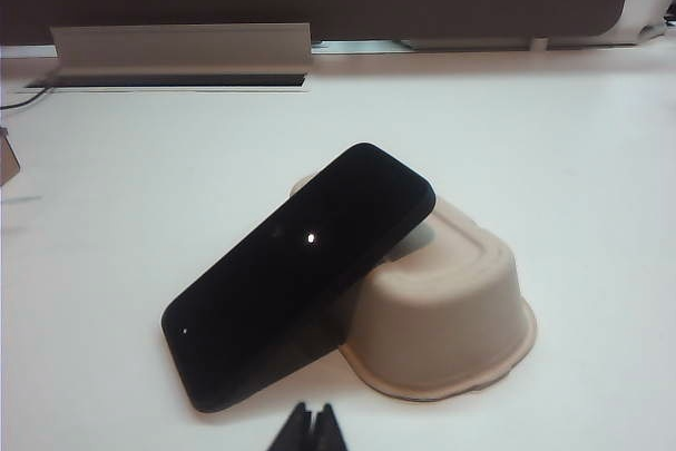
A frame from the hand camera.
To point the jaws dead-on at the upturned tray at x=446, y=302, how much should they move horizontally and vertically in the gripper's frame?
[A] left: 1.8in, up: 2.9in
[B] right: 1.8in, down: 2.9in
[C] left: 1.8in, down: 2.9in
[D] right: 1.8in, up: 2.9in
B
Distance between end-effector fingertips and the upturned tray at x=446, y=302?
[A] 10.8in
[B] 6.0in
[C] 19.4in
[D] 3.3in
B
